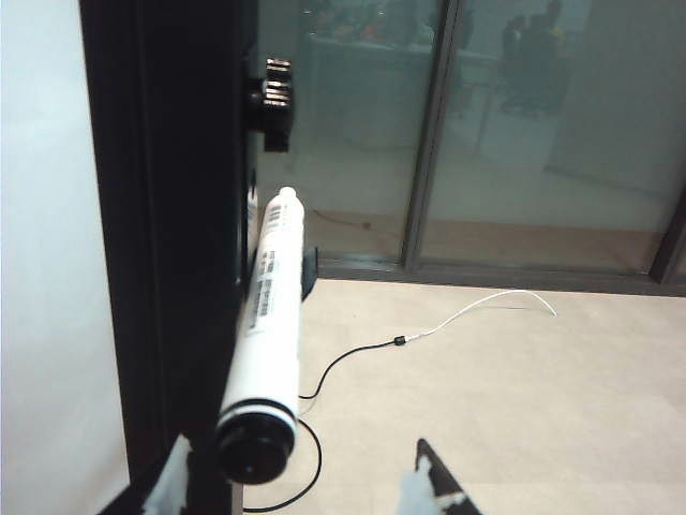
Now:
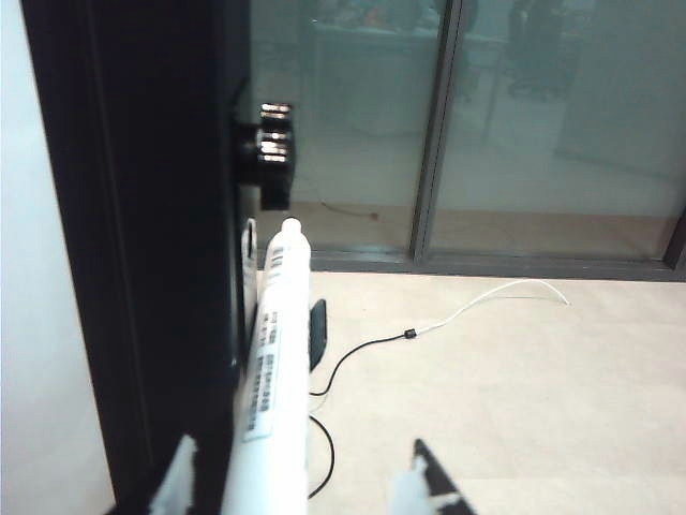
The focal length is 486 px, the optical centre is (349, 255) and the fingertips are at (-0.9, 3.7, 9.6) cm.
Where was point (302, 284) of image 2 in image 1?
[296, 233]
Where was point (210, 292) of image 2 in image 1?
[220, 216]
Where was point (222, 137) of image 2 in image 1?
[235, 81]
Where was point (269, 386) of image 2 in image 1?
[267, 300]
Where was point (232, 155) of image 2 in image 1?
[242, 102]
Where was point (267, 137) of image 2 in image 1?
[270, 85]
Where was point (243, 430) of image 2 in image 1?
[246, 329]
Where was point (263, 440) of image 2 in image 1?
[262, 334]
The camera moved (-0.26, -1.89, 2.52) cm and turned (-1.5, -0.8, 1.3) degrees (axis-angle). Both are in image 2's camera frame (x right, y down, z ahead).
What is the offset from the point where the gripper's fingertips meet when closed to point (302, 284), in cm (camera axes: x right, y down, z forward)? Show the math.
In image 1: (296, 233)
Lens distortion: small
Corrected for the turn = (296, 233) rotated by (1.5, 0.8, -1.3) degrees = (302, 221)
Shift in y = 221 - 284 = -63 px
Pixels from centre = 221 - 255 = -34 px
Depth = (focal length × move down - pixels from centre × move ahead) / shift = (486 × (-1.89) - (-34) × 2.52) / (-63) = (-918.54 - (-85.68)) / (-63) = -832.86 / (-63) = 13.2 cm
Right of the camera = (x - centre x) × depth / focal length = (302 - 349) × 13.2 / 486 = -1.3 cm
Down from the camera = (y - centre y) × depth / focal length = (284 - 255) × 13.2 / 486 = 0.8 cm
From the fingertips = (right, down, depth) - fingertips = (-1.3, 0.8, 13.2) - (-0.9, 3.7, 9.6) = (-0.4, -2.9, 3.6) cm
If I closed now, would that point be between the fingertips? no
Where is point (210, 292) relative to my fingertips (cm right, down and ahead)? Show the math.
In image 1: (220, 216)
Lens distortion: small
Corrected for the turn = (220, 216) rotated by (1.5, 0.8, -1.3) degrees = (226, 206)
Shift in y = 206 - 292 = -86 px
Pixels from centre = 206 - 255 = -49 px
Depth = (focal length × move down - pixels from centre × move ahead) / shift = (486 × (-1.89) - (-49) × 2.52) / (-86) = (-918.54 - (-123.48)) / (-86) = -795.06 / (-86) = 9.2 cm
Right of the camera = (x - centre x) × depth / focal length = (210 - 349) × 9.2 / 486 = -2.6 cm
Down from the camera = (y - centre y) × depth / focal length = (292 - 255) × 9.2 / 486 = 0.7 cm
From the fingertips = (right, down, depth) - fingertips = (-2.6, 0.7, 9.2) - (-0.9, 3.7, 9.6) = (-1.7, -3.0, -0.4) cm
If I closed now, would that point be between the fingertips? no
